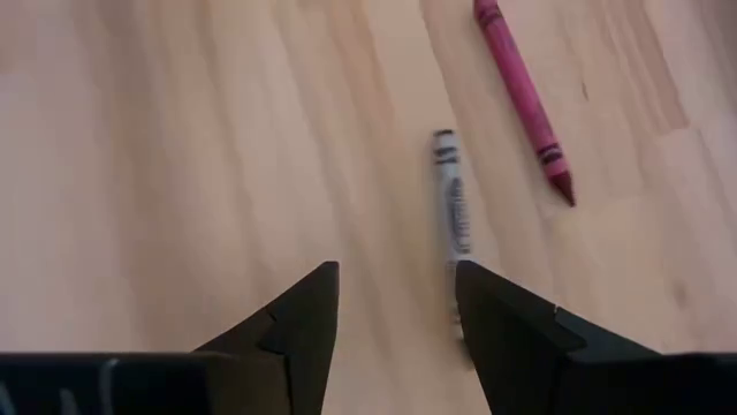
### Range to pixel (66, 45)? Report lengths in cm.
15.5

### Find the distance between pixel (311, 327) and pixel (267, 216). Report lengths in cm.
8.6

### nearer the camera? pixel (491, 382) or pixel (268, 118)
pixel (491, 382)

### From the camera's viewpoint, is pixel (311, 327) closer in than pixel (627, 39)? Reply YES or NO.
YES

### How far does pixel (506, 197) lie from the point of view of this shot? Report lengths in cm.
15.2

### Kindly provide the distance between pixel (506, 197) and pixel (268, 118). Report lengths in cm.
10.2

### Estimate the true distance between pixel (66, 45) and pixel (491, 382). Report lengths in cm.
20.1

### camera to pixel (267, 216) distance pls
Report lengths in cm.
15.0

